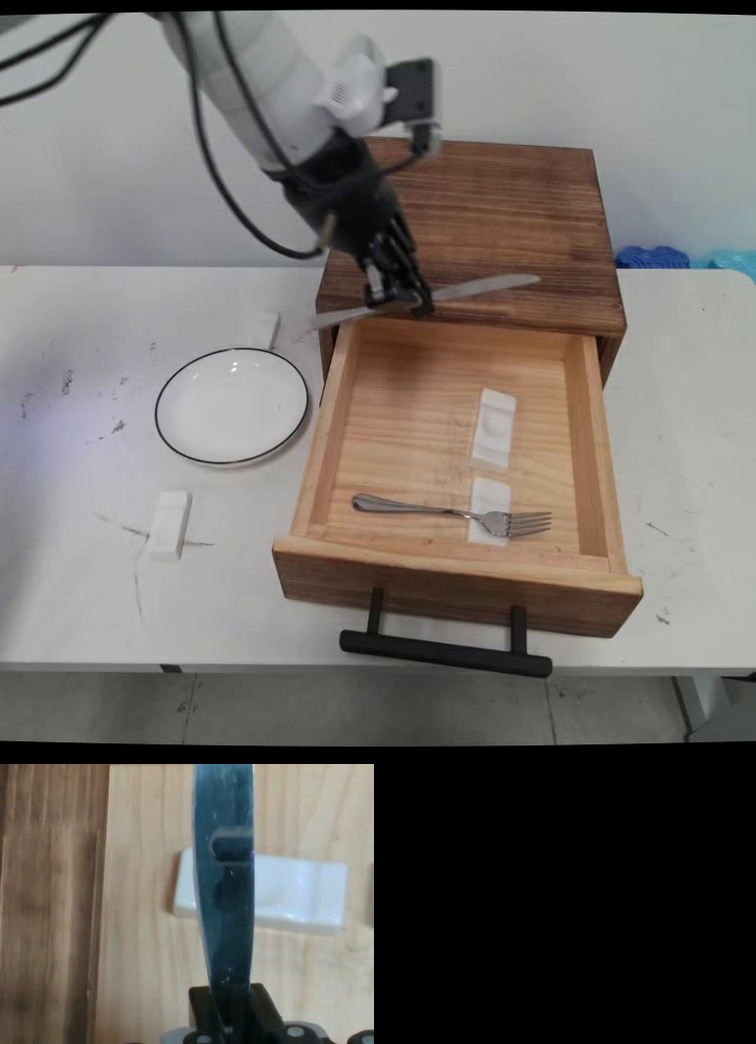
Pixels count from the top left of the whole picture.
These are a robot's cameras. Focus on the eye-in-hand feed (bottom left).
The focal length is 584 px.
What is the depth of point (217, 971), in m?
0.185
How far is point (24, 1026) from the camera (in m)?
0.287
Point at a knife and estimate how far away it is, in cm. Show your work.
Pixel: (225, 865)
Opposite edges: (194, 855), (254, 855)
Size in pixels = 254 - 194 = 60 px
Physical size: about 1.7 cm
Distance from the camera = focal length * physical size / size in pixels = 584 * 1.7 / 60 = 16.5 cm
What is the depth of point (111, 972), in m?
0.396
